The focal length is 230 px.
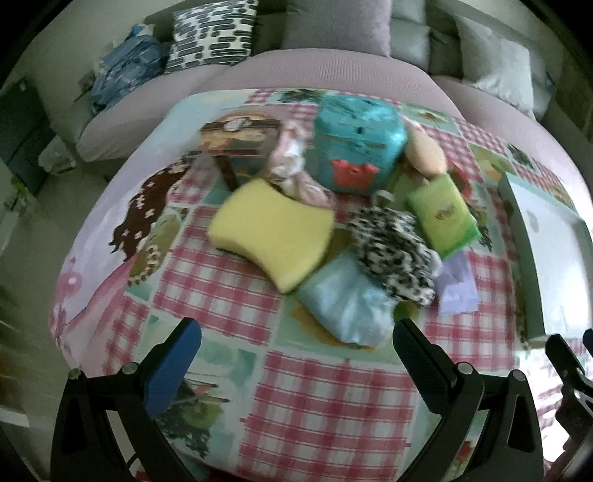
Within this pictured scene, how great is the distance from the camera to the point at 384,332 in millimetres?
148

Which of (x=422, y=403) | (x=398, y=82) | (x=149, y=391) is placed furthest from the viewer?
(x=398, y=82)

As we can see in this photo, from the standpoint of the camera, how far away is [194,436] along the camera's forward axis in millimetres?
126

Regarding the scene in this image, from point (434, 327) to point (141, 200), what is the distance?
36.1 centimetres

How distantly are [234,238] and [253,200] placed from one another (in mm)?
40

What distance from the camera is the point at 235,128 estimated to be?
208 mm

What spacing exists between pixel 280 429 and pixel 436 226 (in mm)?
201

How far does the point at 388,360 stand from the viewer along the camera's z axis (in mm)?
152

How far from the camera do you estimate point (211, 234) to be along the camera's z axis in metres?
0.185

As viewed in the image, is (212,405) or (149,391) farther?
(212,405)

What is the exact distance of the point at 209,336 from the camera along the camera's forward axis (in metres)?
0.172

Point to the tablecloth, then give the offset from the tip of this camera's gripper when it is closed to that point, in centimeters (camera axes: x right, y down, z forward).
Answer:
(334, 408), offset (2.8, 7.7, 0.7)

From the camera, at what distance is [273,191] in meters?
0.199

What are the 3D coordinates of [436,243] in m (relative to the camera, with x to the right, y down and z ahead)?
(0.118, -0.010, 0.164)

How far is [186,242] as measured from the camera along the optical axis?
0.218m

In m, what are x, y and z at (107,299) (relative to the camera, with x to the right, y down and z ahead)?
(-0.214, 0.050, 0.191)

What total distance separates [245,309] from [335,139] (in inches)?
6.24

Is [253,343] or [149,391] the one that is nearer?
[149,391]
